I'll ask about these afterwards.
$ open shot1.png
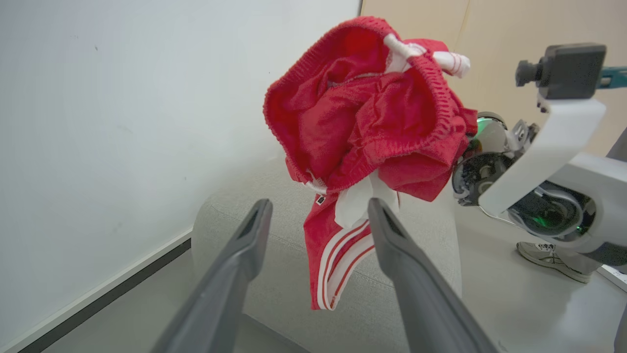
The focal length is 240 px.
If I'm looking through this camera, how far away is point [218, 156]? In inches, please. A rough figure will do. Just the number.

33

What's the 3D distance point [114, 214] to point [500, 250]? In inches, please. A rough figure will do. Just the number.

54

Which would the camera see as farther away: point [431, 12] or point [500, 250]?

point [431, 12]

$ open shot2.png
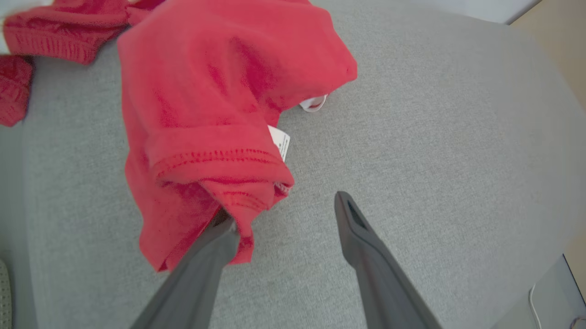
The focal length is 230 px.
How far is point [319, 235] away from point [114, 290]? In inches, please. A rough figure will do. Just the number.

6

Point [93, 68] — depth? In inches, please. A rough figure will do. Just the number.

7

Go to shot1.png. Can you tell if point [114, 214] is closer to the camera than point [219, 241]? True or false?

false

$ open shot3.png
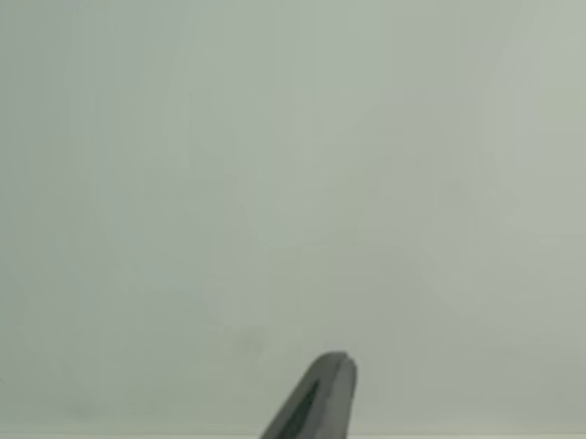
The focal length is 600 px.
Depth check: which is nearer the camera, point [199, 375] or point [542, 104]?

point [542, 104]

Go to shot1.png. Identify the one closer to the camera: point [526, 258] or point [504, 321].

point [504, 321]

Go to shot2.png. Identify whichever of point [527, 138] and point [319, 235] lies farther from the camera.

point [527, 138]

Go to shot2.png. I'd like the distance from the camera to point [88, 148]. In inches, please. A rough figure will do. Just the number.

7

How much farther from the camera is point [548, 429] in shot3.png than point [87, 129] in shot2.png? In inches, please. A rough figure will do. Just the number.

20

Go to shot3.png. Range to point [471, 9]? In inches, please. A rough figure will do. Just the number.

21

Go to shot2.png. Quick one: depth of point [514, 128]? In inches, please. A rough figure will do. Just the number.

10

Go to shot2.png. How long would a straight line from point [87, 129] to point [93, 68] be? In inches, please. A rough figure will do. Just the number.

2

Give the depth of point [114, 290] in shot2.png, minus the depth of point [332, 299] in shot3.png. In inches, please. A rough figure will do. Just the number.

-19

